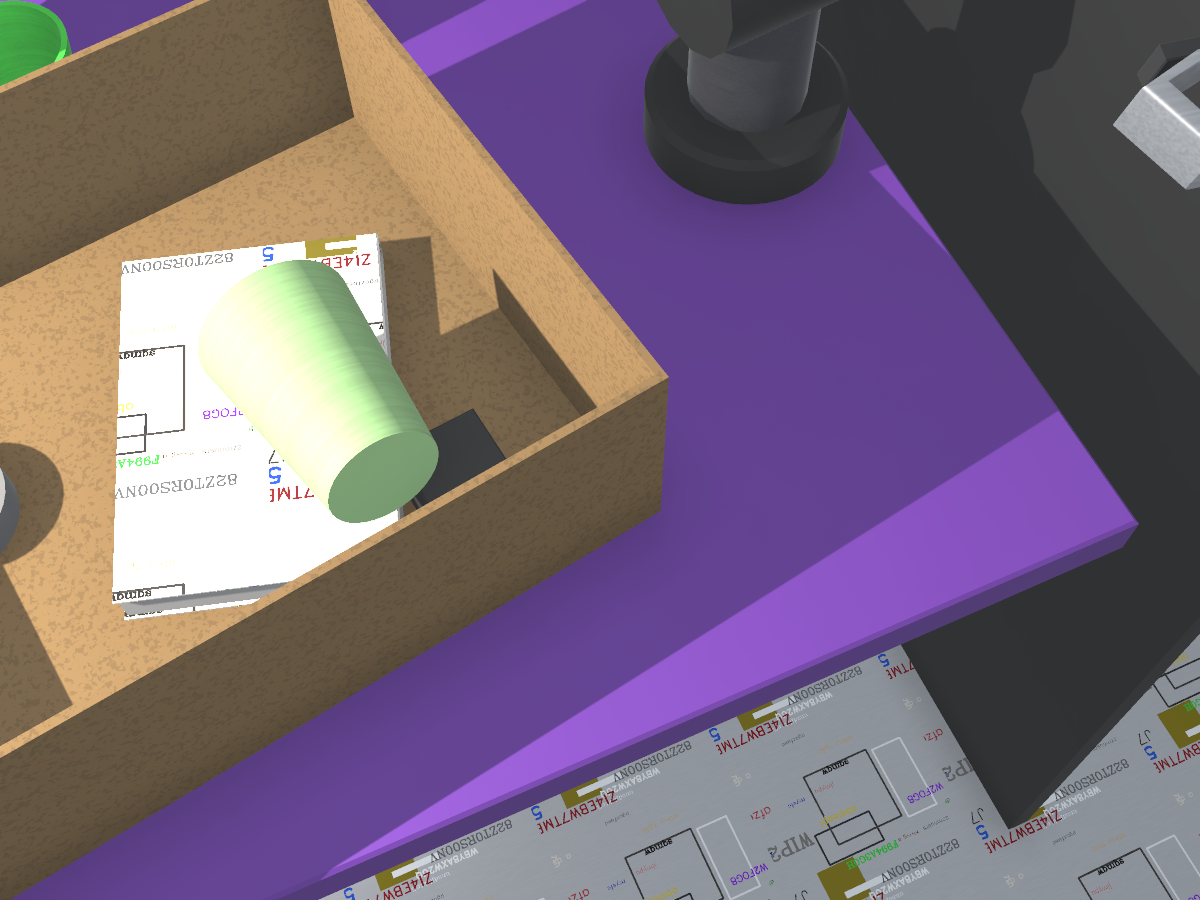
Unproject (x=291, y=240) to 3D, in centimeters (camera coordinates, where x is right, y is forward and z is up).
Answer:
(-16.3, 77.5, 11.1)

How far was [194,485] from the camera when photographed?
682 mm

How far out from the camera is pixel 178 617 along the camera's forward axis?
0.671 meters

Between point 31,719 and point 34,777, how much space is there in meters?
0.111

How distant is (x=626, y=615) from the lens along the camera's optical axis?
67.3 cm

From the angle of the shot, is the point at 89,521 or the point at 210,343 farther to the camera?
the point at 89,521

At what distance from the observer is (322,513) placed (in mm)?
674

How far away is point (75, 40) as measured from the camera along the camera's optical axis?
0.851 meters

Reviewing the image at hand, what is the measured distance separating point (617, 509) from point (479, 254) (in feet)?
0.516

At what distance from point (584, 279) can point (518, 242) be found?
61 millimetres

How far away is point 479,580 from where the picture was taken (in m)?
0.639

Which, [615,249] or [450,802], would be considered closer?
[450,802]

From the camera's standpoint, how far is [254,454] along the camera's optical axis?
2.262 ft

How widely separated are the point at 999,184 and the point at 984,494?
0.296 meters

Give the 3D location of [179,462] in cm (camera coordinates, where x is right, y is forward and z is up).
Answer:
(-19.7, 68.8, -0.6)

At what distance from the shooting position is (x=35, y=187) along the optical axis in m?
0.725

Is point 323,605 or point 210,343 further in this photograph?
point 210,343
